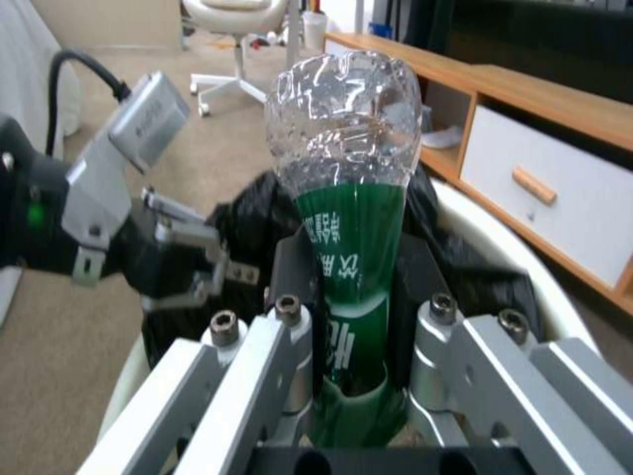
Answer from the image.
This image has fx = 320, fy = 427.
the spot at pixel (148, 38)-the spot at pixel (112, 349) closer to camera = the spot at pixel (112, 349)
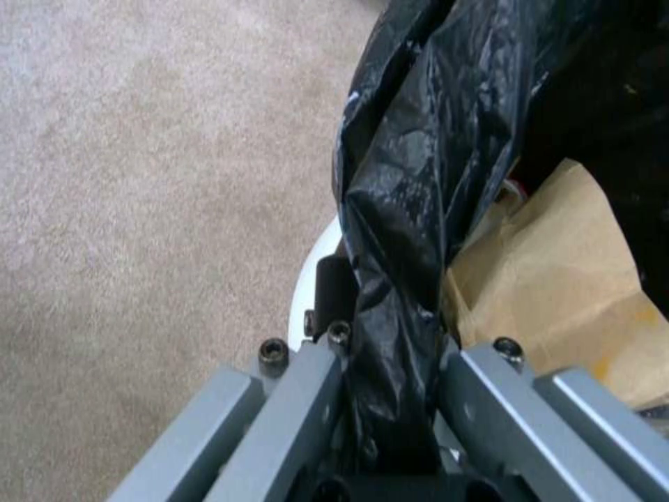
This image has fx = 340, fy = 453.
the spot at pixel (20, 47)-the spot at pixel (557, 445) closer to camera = the spot at pixel (557, 445)
